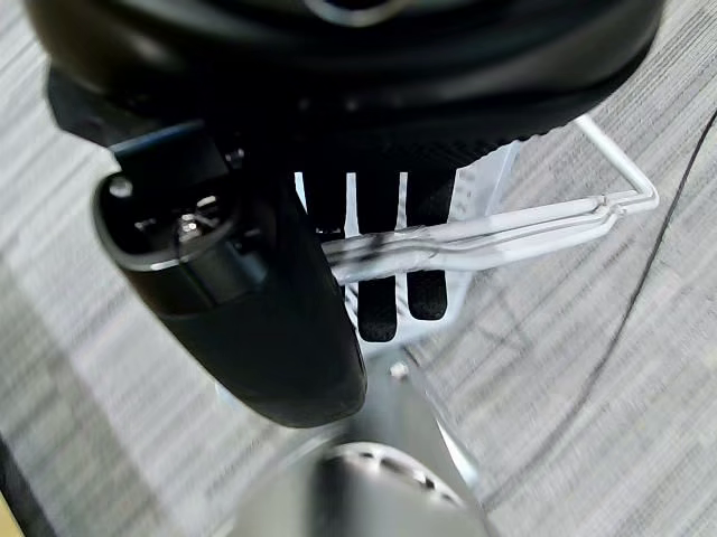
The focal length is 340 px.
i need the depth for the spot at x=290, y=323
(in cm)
around 6.3 centimeters
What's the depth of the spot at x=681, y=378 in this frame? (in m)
around 0.546 meters
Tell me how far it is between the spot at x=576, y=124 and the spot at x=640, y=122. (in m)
around 0.113 meters
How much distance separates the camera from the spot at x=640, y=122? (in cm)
around 63.8 centimeters
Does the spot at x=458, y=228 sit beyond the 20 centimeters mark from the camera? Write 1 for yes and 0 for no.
0
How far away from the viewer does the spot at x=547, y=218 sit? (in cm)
around 13.3 centimeters
